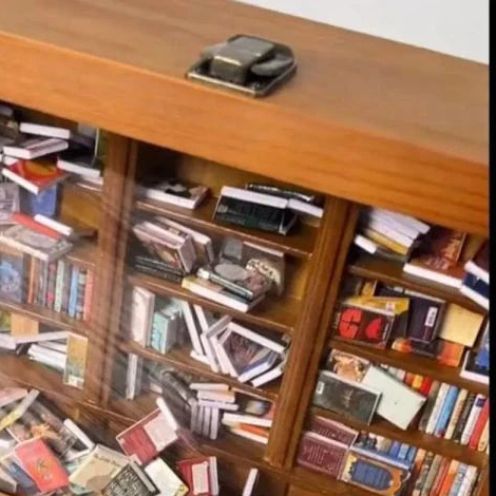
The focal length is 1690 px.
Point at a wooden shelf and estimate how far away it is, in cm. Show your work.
Pixel: (217, 227)
Edge pixels: (135, 204), (312, 246)
Span in the image = √((312 − 135)² + (246 − 204)²) = 182 px
Physical span ≈ 4.3 cm
Distance from the camera = focal length × physical span / span in the image = 1690 × 4.3 / 182 = 39.9 cm
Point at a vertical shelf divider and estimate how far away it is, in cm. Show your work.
Pixel: (109, 261)
Edge pixels: (94, 402), (121, 136)
Span in the image = √((121 − 94)² + (402 − 136)²) = 267 px
Physical span ≈ 6.5 cm
Distance from the camera = focal length × physical span / span in the image = 1690 × 6.5 / 267 = 41.1 cm
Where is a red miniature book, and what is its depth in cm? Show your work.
Pixel: (41, 465)
Edge pixels: (21, 443), (61, 488)
Span in the image = √((61 − 21)² + (488 − 443)²) = 60 px
Physical span ≈ 1.6 cm
Distance from the camera = focal length × physical span / span in the image = 1690 × 1.6 / 60 = 45.1 cm
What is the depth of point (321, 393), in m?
0.404
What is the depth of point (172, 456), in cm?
42.9
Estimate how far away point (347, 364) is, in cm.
39.7
